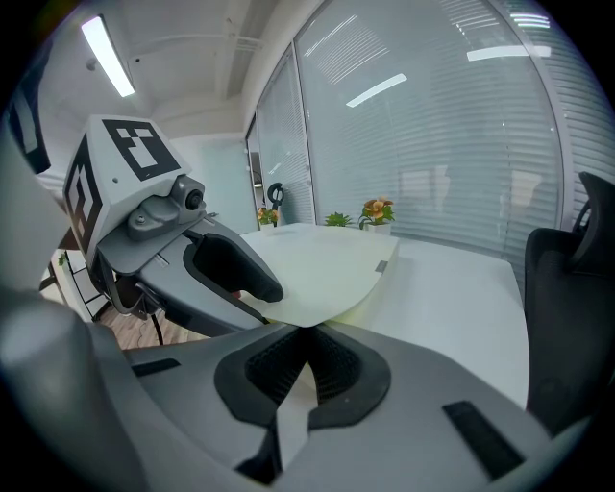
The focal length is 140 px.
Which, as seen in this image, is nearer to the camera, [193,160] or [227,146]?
[193,160]

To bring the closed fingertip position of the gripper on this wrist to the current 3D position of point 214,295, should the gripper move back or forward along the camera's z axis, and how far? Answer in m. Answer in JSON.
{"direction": "back", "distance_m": 0.026}

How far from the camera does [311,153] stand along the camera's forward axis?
801 mm

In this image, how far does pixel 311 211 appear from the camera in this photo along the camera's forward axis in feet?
3.129

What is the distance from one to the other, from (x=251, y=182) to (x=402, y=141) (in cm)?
252.7

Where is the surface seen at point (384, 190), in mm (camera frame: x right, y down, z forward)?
(287, -209, 503)

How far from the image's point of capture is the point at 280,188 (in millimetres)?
1172

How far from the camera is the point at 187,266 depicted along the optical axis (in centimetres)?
7.7

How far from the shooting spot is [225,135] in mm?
1979

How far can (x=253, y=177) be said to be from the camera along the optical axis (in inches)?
92.80

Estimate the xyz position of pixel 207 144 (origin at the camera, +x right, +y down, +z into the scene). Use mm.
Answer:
(-1748, -1709, 1864)

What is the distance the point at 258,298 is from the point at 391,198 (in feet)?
1.808

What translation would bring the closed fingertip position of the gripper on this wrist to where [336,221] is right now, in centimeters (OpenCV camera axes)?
(10.0, -13.5, 39.1)

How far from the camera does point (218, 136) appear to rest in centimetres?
192.8

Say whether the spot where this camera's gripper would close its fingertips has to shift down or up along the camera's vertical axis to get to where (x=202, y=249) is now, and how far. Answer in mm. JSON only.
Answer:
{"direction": "up", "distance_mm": 49}

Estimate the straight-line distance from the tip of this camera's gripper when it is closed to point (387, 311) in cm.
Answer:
14.5

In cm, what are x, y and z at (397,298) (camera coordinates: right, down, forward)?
(13.7, 8.4, 20.1)

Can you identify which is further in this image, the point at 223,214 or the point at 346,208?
the point at 223,214

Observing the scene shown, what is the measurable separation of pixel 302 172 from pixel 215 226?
0.942 metres

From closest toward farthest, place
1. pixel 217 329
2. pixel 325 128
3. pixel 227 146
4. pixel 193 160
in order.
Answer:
pixel 217 329 → pixel 325 128 → pixel 193 160 → pixel 227 146

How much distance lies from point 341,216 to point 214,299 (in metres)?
0.481

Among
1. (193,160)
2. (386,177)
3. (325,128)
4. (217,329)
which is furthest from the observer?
(193,160)

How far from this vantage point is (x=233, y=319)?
8.1cm

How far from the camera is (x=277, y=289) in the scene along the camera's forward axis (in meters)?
0.140

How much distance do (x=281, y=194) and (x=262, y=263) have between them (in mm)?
1207

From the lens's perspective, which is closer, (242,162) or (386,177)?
(386,177)

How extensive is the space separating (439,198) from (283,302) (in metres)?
0.514
